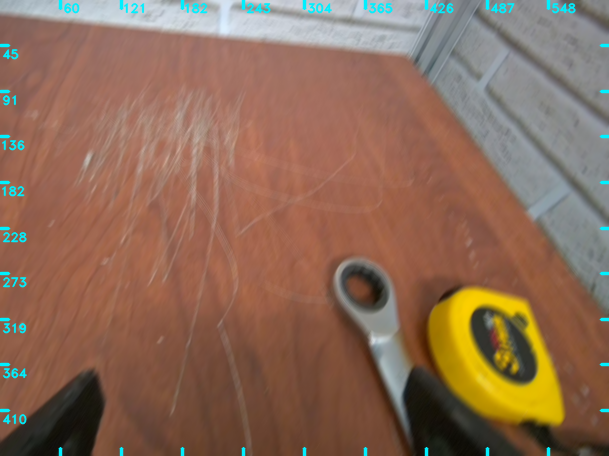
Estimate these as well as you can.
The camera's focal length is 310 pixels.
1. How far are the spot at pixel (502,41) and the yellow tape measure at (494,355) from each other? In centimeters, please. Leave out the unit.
32.3
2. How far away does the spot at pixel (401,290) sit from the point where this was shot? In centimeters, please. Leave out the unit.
20.4
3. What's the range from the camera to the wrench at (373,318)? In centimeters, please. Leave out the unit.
17.7
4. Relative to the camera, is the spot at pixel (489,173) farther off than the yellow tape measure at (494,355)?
Yep
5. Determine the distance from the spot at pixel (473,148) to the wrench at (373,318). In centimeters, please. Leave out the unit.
21.8
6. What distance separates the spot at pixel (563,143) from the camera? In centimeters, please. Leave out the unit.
30.0
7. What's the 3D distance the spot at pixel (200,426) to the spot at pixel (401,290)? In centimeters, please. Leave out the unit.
13.3
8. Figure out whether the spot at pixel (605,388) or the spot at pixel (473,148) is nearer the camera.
spot at pixel (605,388)
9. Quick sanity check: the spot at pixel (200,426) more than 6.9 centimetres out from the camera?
Yep
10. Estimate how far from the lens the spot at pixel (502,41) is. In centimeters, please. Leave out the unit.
35.5
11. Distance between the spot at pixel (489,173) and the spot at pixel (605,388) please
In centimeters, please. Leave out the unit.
15.8
